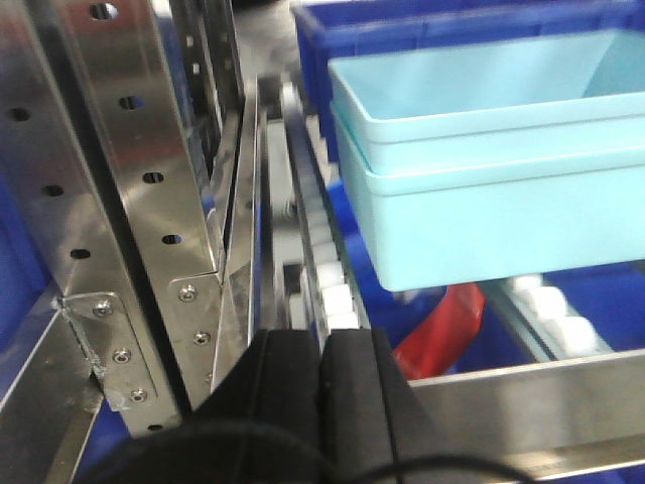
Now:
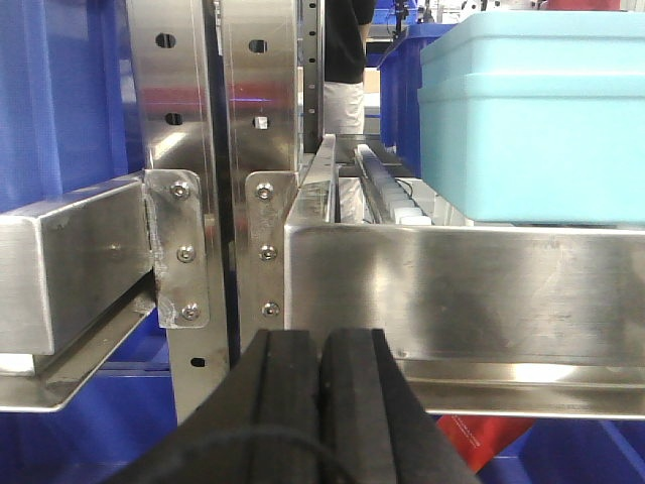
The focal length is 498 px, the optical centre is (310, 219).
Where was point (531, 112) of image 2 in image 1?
[429, 212]
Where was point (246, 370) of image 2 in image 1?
on the gripper
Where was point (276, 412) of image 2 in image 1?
on the gripper
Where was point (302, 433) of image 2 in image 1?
on the gripper
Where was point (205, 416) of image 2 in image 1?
on the gripper
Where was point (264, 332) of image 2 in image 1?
on the gripper
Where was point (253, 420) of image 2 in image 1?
on the gripper
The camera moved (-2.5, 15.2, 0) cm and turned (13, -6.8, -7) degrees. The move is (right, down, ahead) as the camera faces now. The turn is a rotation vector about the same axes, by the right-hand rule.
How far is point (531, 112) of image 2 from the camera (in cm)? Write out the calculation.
Same point in image 1: (429, 212)
Lens distortion: small
Without the rotation = (429, 212) rotated by (-13, 6.8, 7) degrees = (491, 348)
Shift in y = 348 - 112 = 236 px
Pixels from centre = 348 - 219 = 129 px
Depth = (focal length × move down - pixels from centre × move ahead) / shift = (498 × 15.2 - 129 × 0) / 236 = (7569.6 - 0) / 236 = 7569.6 / 236 = 32.1 cm
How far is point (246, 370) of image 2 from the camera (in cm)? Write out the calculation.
Same point in image 1: it moves with the camera, so can't triangulate
Estimated depth ≈ 9.5 cm
